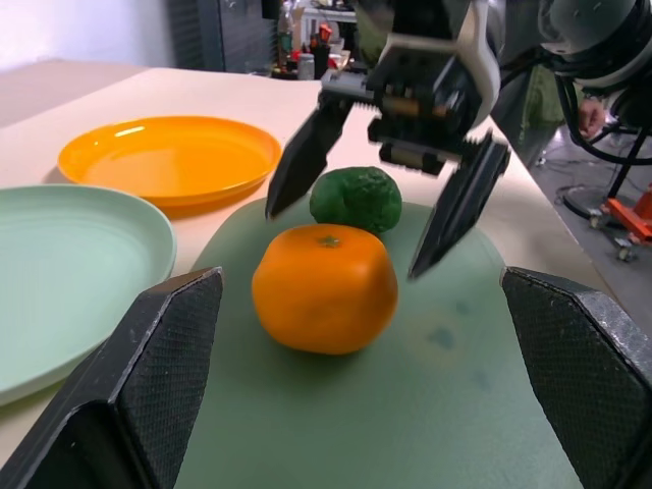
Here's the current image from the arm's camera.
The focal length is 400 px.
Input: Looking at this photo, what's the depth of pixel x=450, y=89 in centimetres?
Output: 18.0
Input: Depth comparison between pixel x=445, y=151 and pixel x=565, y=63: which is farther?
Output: pixel x=565, y=63
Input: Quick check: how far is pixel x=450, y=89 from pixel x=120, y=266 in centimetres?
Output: 21.8
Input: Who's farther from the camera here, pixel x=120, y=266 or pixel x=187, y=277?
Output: pixel x=120, y=266
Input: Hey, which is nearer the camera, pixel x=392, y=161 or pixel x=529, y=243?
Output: pixel x=392, y=161
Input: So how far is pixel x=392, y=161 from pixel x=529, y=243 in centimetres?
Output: 14.6
